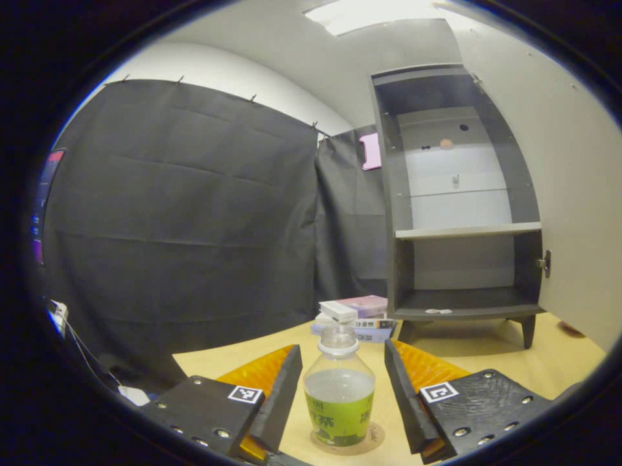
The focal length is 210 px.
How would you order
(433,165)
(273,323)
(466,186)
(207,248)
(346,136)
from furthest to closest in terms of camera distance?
(346,136), (273,323), (207,248), (433,165), (466,186)

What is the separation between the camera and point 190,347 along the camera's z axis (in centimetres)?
74.4

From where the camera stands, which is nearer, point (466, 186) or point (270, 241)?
point (466, 186)

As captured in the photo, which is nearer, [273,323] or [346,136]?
[273,323]

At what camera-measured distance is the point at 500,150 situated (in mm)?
426

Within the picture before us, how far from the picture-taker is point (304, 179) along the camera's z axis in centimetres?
138.6

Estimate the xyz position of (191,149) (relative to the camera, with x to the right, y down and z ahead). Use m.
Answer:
(-0.637, -0.485, 0.873)

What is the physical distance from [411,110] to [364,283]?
1026 millimetres

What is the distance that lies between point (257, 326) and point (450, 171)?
4.051ft

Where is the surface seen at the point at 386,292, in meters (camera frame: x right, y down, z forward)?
(0.380, 0.350, 0.968)

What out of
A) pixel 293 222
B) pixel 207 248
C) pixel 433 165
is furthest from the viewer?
pixel 293 222

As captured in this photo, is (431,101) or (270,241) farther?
(270,241)

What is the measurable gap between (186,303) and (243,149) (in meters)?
0.99

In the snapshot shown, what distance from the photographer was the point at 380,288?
1.00 m

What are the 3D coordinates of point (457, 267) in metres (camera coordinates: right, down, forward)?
(0.499, 0.137, 0.577)

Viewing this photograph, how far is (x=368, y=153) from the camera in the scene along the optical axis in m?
1.29

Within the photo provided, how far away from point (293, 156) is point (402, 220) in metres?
1.07

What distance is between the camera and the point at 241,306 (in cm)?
97.1

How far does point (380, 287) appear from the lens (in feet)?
3.27

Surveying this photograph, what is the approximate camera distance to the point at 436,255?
62.8 centimetres

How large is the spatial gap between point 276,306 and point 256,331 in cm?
20.2

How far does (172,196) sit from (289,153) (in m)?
0.85

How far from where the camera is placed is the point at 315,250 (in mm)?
1254
